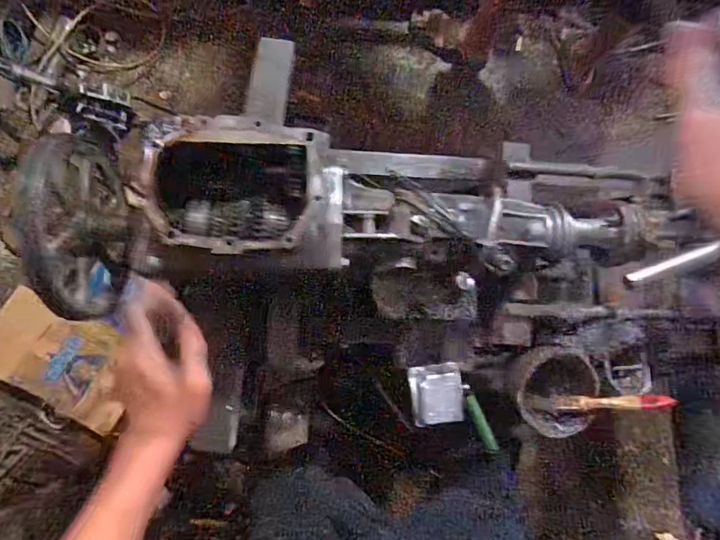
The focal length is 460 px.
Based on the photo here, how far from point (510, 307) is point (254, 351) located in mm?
386

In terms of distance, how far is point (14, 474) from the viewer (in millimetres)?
1185

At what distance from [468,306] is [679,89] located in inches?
18.01

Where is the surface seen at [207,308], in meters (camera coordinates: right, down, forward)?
(-0.221, 0.056, 0.664)

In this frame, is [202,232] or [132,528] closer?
[132,528]

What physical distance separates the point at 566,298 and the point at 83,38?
1.463 m

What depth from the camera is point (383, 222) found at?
56.3cm

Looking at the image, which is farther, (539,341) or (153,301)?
(539,341)

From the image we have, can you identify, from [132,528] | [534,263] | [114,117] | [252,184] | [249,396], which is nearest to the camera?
[132,528]

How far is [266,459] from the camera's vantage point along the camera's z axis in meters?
0.694

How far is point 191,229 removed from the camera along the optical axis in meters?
0.556

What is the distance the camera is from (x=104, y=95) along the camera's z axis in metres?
1.193

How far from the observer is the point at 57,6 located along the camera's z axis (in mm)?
1304

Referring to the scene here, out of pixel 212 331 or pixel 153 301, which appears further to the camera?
pixel 212 331

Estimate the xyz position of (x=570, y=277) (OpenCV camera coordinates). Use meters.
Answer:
(0.287, 0.010, 0.622)

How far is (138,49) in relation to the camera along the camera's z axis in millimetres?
1347

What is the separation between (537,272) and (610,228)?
0.108 metres

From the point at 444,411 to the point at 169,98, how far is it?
1232 mm

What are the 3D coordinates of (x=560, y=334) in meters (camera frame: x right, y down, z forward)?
(0.282, 0.090, 0.642)

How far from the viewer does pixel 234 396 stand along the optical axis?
0.684 m

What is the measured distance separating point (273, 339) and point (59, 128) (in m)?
0.935

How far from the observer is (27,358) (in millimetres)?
1233

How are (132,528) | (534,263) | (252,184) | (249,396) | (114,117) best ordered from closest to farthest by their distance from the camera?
(132,528) < (252,184) < (534,263) < (249,396) < (114,117)
